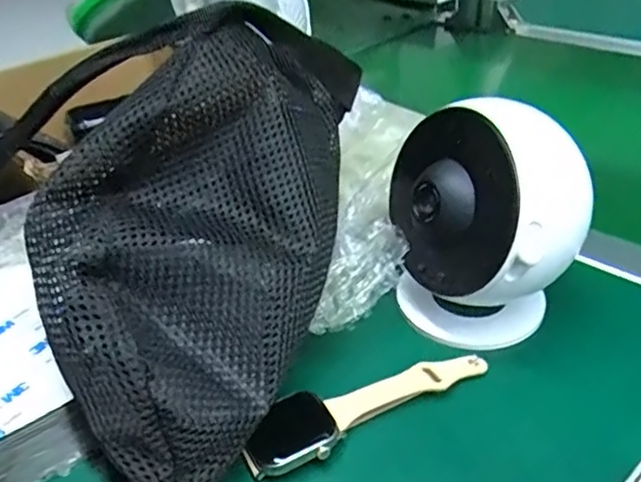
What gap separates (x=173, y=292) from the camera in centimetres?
24.7

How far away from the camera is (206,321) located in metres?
0.25

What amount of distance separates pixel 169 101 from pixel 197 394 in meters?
0.13

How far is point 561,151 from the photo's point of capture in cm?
30.3

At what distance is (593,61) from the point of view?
0.86 meters

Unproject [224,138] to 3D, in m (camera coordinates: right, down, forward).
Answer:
(-0.046, -0.050, 0.290)

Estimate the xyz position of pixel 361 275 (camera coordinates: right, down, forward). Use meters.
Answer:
(0.023, 0.019, 0.330)

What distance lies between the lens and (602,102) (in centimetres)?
87.9

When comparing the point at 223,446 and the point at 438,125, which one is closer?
the point at 223,446

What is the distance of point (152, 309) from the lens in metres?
0.24

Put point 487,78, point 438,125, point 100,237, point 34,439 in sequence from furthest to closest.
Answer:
point 487,78
point 438,125
point 34,439
point 100,237

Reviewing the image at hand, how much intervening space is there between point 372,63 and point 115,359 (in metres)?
0.78

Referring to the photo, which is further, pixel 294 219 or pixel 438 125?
pixel 438 125

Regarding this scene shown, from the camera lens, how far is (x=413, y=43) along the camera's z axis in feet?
3.16

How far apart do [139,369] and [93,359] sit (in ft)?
0.06

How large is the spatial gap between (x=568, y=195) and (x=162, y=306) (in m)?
0.20

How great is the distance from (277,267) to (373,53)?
0.71 m

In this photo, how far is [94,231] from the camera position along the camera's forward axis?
0.24 metres

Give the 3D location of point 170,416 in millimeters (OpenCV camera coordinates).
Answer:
(-57, 67, 229)

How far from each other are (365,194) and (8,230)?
205 mm

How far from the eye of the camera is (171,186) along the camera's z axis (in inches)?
11.20

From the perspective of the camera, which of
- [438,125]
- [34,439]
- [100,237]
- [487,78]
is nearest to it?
[100,237]

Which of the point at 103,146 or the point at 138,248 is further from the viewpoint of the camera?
the point at 103,146
